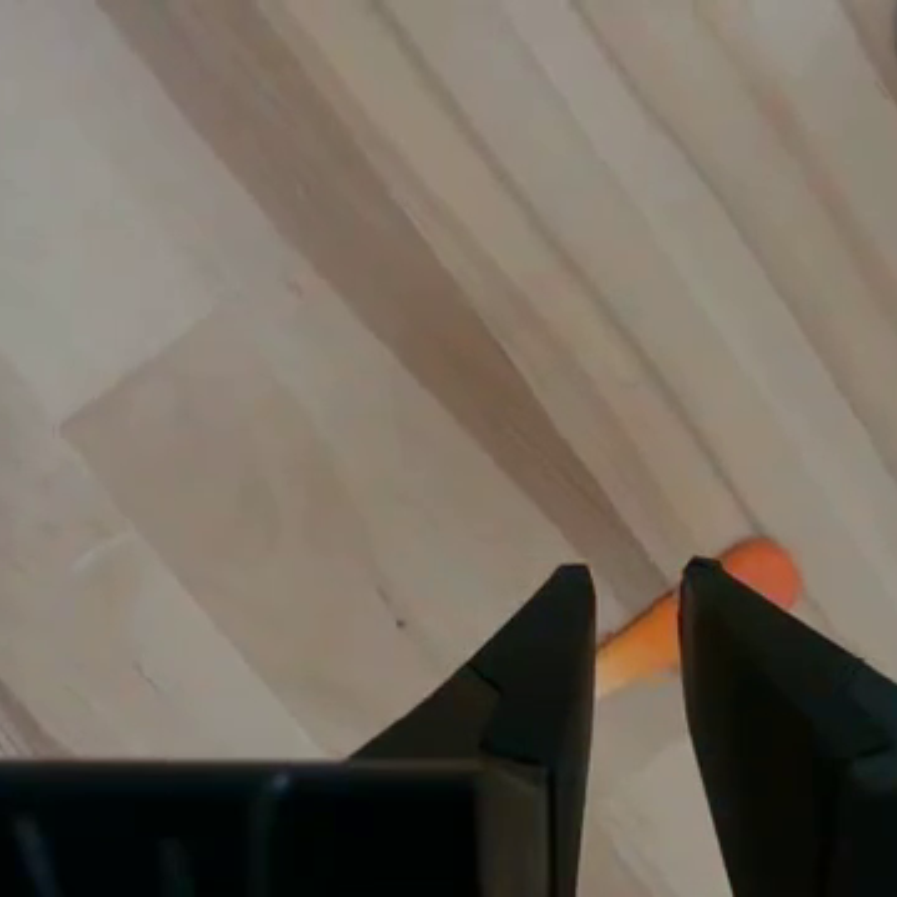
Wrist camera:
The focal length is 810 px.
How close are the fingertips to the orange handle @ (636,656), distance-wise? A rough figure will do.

around 10 centimeters

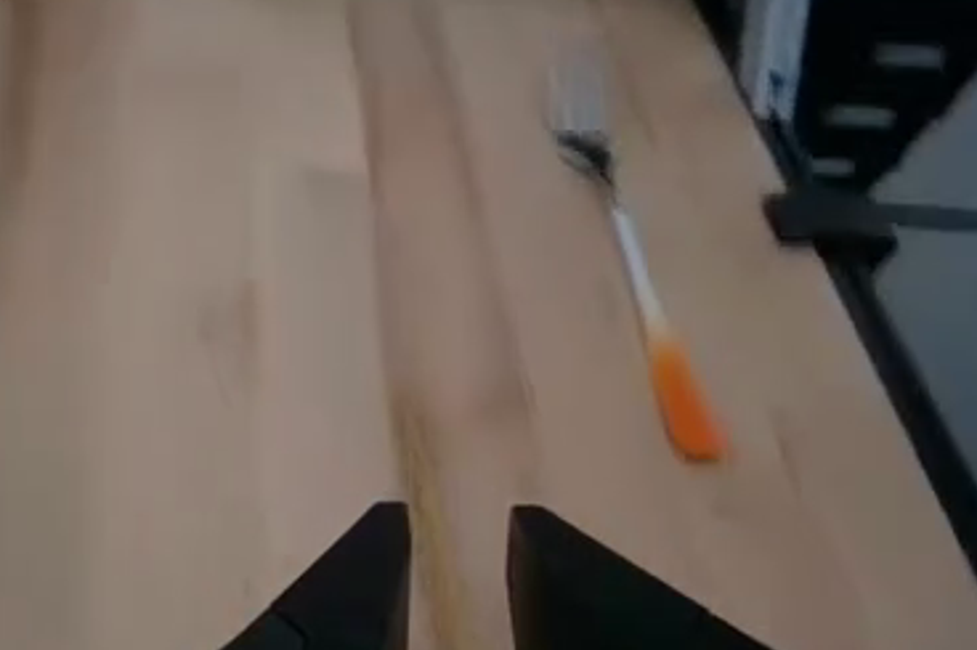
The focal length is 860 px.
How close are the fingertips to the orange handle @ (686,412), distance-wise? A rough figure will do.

around 21 centimeters

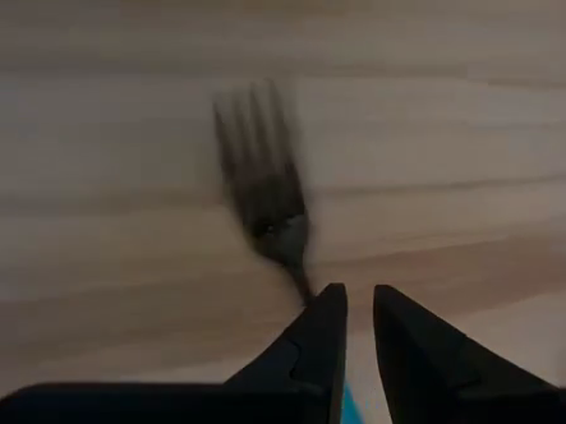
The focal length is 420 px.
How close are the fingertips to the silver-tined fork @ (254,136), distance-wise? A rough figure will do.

around 6 centimeters

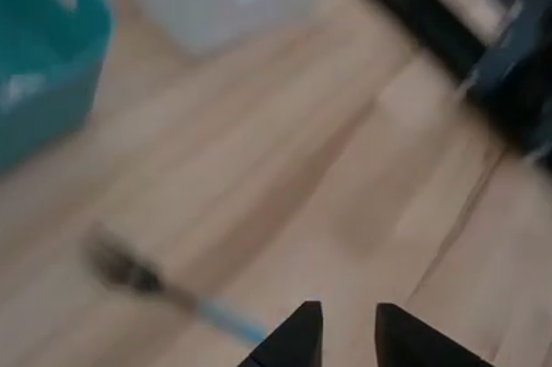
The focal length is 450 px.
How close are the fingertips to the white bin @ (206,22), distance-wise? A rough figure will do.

around 32 centimeters

